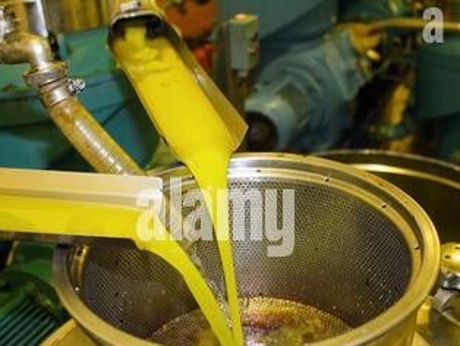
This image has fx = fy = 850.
<question>Based on this photo, what's the distance between the metal filter mesh at pixel column 270, row 288 and the point at column 101, row 197? (in cm) A rough figure will do. Tell me briefly.</question>
<answer>Best guess: 32 cm.</answer>
<question>What's the depth of the point at column 342, row 313 in this frame? (in cm) A rough figure will do. Tell me briefly.</question>
<answer>Estimated at 103 cm.</answer>
<question>Between the point at column 362, row 276 and the point at column 342, row 313, what's the distance? (in cm) A rough figure will do. Answer in a sentence.</question>
<answer>The distance is about 8 cm.</answer>
